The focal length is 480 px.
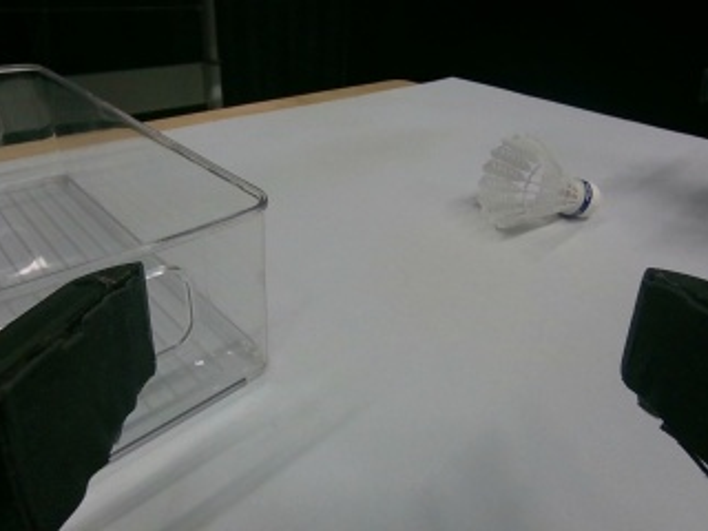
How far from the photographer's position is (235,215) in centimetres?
15.0

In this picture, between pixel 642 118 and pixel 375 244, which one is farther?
pixel 642 118

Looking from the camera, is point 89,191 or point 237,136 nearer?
point 89,191

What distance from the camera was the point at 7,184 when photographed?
32.7cm

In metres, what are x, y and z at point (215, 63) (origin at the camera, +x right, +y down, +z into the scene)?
(-0.423, -0.619, 1.454)

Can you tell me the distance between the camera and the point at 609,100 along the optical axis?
65.1 cm

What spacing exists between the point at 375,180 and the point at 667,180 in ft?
0.858

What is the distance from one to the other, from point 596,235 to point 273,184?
0.231 metres

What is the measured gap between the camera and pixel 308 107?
53.1cm

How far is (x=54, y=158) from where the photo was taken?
1.095 ft

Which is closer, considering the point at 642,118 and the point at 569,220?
the point at 569,220

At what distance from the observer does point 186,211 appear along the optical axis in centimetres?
20.8

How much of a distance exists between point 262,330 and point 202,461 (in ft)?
0.167

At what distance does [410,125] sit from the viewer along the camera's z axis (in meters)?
0.504

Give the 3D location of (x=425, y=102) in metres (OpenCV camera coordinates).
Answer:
(0.087, -0.197, 0.584)

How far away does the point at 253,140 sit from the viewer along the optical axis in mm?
432

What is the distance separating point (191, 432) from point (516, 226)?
247 mm
